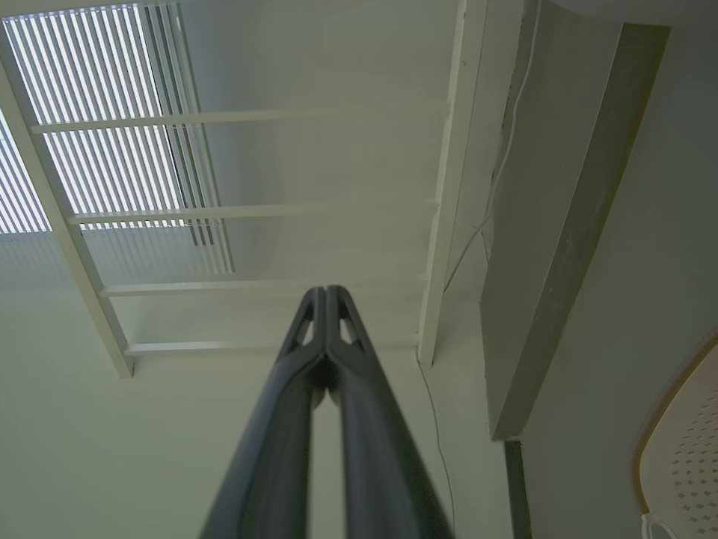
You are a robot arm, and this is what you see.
closest between point (476, 118) and point (582, 498) - point (582, 498)
viewer distance to point (59, 269) - 1029 mm
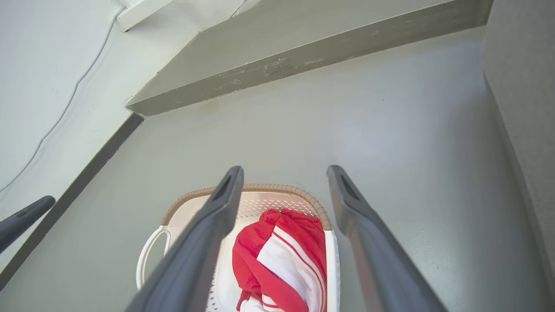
closest between point (406, 141) and point (126, 169) - point (406, 141)
viewer distance to point (510, 170) - 279 mm
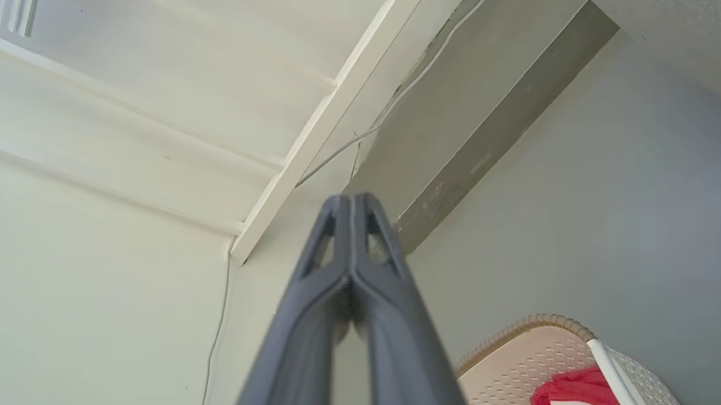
closest between point (541, 275) and point (84, 338) - point (541, 275)
viewer distance to point (471, 184) - 752 mm
